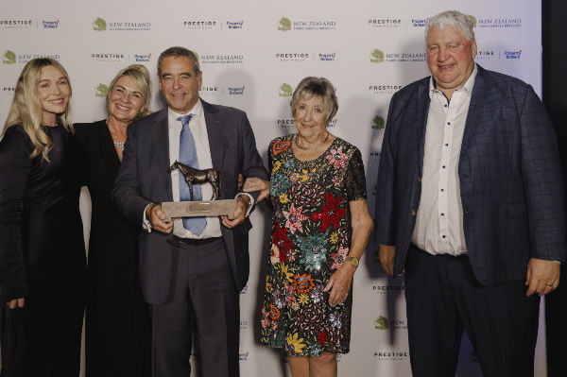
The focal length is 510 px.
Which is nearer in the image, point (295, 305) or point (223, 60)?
point (295, 305)

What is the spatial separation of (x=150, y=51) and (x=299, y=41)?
954mm

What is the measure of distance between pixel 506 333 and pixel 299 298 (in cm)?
89

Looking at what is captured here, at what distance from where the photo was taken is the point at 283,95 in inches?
128

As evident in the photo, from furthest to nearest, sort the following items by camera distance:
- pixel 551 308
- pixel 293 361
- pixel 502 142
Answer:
pixel 551 308 > pixel 293 361 > pixel 502 142

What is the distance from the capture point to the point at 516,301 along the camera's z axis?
206cm

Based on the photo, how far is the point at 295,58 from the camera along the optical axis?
3.25 metres

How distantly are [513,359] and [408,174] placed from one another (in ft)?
2.83

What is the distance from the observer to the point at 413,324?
2.22 metres

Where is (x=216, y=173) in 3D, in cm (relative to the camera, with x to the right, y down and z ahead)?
(-30, -7, 227)

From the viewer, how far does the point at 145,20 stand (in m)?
3.25

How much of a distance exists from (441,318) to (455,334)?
0.09 meters

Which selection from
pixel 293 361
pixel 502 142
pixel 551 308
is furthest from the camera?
pixel 551 308

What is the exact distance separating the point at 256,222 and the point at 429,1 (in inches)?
70.3

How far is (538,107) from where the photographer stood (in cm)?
202

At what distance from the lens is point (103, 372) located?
2.60 metres

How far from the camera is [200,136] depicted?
2.41 metres

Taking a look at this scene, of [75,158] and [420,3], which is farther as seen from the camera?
[420,3]

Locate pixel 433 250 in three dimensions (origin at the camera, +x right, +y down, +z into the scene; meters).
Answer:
(0.63, 0.26, 2.13)

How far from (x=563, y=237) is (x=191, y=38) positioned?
7.88ft

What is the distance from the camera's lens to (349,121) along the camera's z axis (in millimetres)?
3271

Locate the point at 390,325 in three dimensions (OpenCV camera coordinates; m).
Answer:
(0.70, 0.89, 3.29)

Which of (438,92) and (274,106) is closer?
(438,92)
